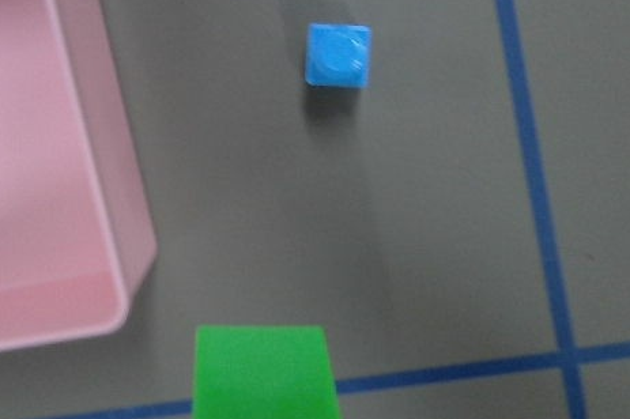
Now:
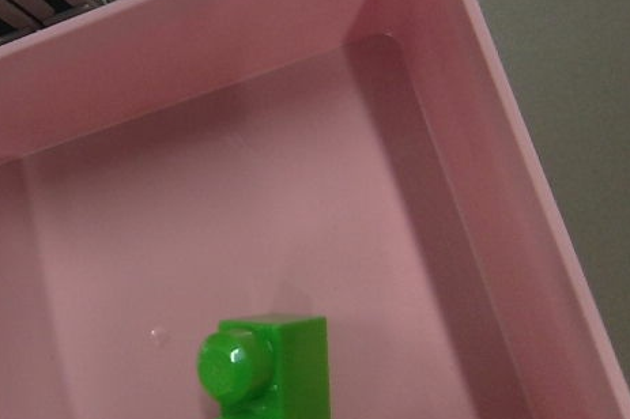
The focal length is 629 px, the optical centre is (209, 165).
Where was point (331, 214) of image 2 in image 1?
[24, 54]
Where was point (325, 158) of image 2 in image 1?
[22, 11]
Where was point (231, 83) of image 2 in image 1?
out of view
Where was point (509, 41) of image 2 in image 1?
out of view
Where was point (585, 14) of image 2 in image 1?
out of view
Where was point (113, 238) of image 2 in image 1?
out of view
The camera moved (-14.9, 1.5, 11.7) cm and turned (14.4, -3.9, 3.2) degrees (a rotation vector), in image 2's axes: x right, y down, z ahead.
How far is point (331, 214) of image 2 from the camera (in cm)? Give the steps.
Same point in image 1: (24, 54)
Lens distortion: small
Corrected for the turn = (24, 54) rotated by (-14.4, 3.9, -3.2) degrees = (70, 223)
Disparity in x = 70 - 331 = -261 px
Pixels from centre = 70 - 209 = -139 px
Depth = (focal length · move right - pixels from centre · move ahead) / disparity = (629 · (-14.9) - (-139) · 11.7) / (-261) = (-9372.1 - (-1626.3)) / (-261) = -7745.8 / (-261) = 29.7 cm
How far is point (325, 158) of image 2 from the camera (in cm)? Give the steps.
Same point in image 1: (22, 11)
Lens distortion: small
Corrected for the turn = (22, 11) rotated by (-14.4, 3.9, -3.2) degrees = (69, 182)
Disparity in x = 69 - 325 = -256 px
Pixels from centre = 69 - 209 = -140 px
Depth = (focal length · move right - pixels from centre · move ahead) / disparity = (629 · (-14.9) - (-140) · 11.7) / (-256) = (-9372.1 - (-1638)) / (-256) = -7734.1 / (-256) = 30.2 cm
